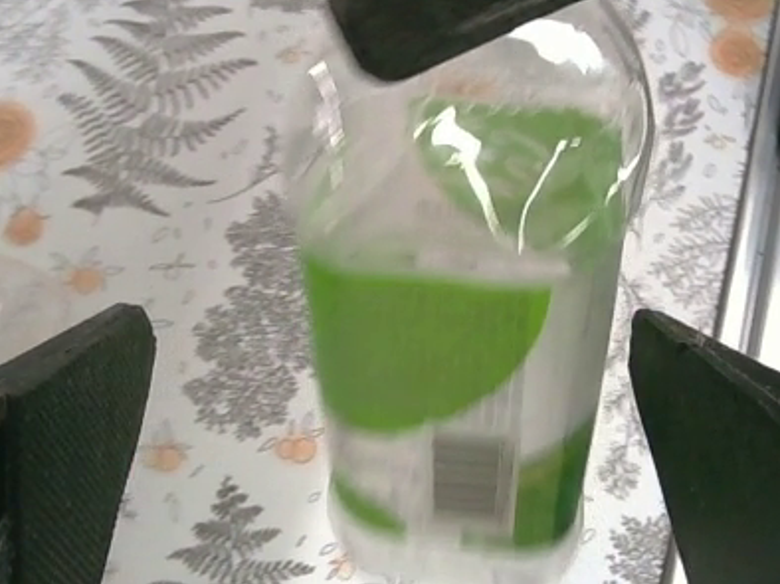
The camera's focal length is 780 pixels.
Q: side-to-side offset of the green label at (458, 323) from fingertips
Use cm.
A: Right 1.2 cm.
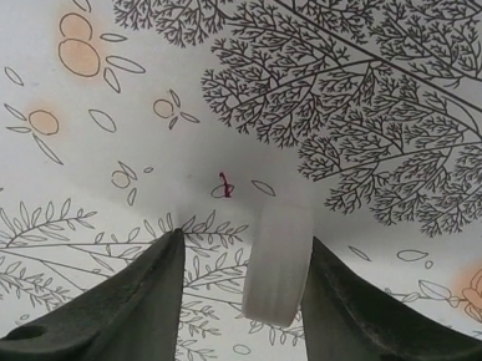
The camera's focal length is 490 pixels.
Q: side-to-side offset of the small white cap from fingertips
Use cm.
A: Right 1.1 cm.
